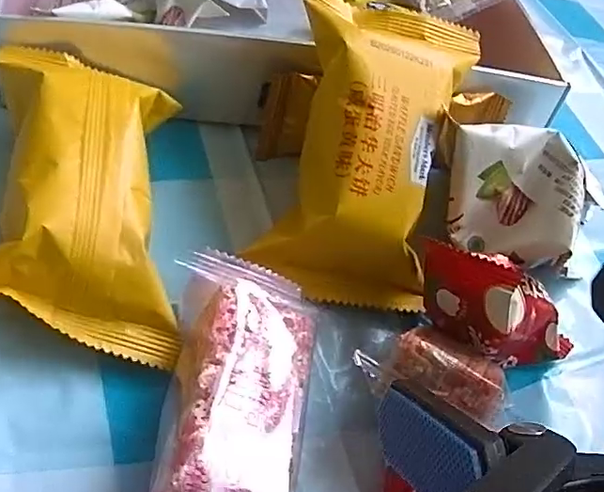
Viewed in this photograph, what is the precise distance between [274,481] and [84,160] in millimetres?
111

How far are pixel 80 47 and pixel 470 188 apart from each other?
0.510 ft

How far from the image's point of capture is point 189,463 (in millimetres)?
174

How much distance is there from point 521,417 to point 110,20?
8.43 inches

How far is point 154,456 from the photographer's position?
0.198 meters

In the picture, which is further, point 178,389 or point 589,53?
point 589,53

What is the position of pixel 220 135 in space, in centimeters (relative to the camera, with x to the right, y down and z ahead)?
(-3.4, -4.6, 29.3)

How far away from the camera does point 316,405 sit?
226mm

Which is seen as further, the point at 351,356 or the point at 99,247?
the point at 351,356

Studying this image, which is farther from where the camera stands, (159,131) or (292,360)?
(159,131)

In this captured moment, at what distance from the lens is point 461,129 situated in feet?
0.772

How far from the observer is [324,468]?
21.2cm

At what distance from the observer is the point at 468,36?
0.268 m

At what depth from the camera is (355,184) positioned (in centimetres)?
23.0

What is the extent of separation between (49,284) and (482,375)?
0.131 meters

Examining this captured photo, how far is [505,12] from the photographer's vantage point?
1.153 feet

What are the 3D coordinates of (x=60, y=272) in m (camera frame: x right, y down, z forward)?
(-0.070, 0.008, 0.197)

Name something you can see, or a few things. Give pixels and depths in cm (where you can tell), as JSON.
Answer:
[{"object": "plain yellow pack", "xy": [81, 201], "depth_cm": 20.1}, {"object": "printed yellow pack", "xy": [372, 164], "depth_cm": 23.2}, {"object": "pink transparent pack", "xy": [236, 418]}]
